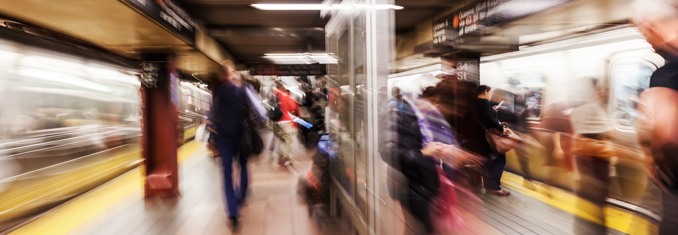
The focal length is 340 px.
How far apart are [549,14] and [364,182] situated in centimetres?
341

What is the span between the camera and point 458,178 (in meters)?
2.45

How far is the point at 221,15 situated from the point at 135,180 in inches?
124

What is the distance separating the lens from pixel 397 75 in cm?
265

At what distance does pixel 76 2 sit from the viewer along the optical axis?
9.43ft

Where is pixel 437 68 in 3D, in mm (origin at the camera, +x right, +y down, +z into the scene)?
(1208, -608, 4191)

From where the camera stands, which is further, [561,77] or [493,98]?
[493,98]

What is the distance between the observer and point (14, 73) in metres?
3.76

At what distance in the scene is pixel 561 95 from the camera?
159 inches

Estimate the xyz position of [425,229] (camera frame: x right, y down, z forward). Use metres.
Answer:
(0.51, 0.66, 2.01)

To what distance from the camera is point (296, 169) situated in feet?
20.7

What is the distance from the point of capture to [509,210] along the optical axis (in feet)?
13.1

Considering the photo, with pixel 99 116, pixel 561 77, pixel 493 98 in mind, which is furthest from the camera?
pixel 99 116

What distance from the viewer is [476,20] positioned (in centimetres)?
427

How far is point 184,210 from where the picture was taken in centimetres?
411

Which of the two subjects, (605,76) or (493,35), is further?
(493,35)

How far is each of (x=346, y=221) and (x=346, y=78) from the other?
1545 millimetres

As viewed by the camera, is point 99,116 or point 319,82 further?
point 319,82

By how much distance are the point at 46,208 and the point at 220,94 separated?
277cm

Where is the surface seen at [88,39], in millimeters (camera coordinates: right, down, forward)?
(-3597, -1122, 4891)

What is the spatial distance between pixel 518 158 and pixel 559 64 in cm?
189

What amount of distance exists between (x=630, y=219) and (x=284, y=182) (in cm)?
434

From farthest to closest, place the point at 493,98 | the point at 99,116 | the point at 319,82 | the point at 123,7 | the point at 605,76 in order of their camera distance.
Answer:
the point at 319,82 → the point at 99,116 → the point at 493,98 → the point at 605,76 → the point at 123,7
